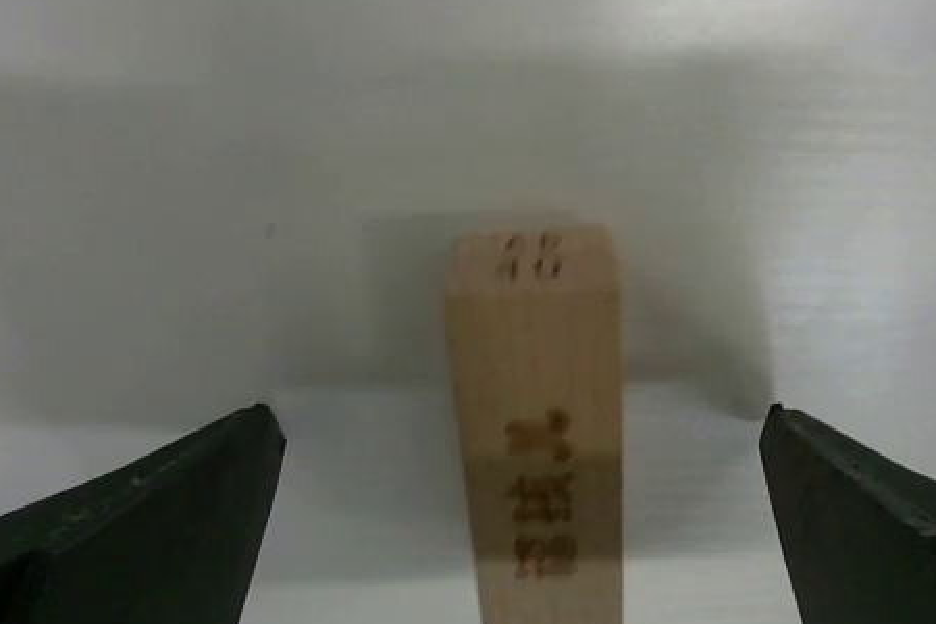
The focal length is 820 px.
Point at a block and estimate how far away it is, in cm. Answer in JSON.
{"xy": [533, 296], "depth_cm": 11.1}
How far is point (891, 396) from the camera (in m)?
0.155
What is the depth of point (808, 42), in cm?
12.4
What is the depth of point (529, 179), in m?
0.132
